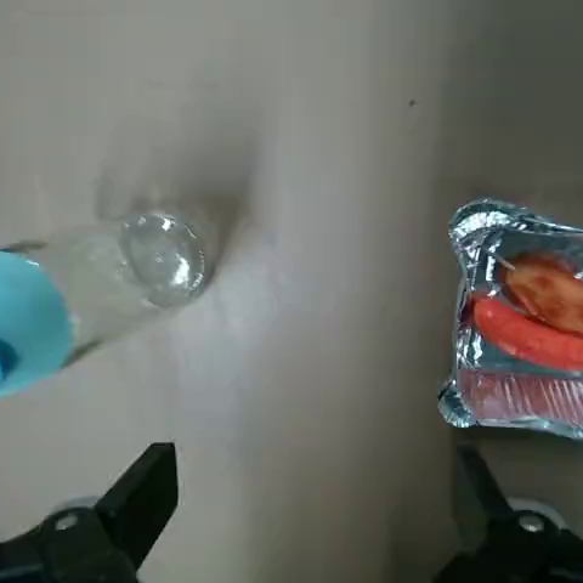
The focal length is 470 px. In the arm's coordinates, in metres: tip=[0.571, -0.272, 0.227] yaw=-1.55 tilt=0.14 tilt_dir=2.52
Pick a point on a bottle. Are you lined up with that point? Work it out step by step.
Bottle: pixel (37, 304)
Where the gripper would land: (360, 294)
Gap right in the picture ≈ -0.138 m
Gap up in the picture ≈ 0.033 m (measured parallel to the ground, though from here the point appears below the landing spot)
Picture right, in the arm's axes = (cos(yaw), sin(yaw)) = (cos(-1.55), sin(-1.55)) = (0.021, -1.000)
Picture up, in the arm's axes = (-sin(yaw), cos(yaw)) = (1.000, 0.021)
Move = gap right · picture right + gap up · picture up = -0.138 · (0.021, -1.000) + 0.033 · (1.000, 0.021) = (0.030, 0.139) m
New position = tip + move = (0.571, -0.272) + (0.030, 0.139) = (0.601, -0.133) m
Length of the move = √(0.030² + 0.139²) = 0.142 m
Lined up (within 0.02 m)? 0.142 ≥ 0.02, so no
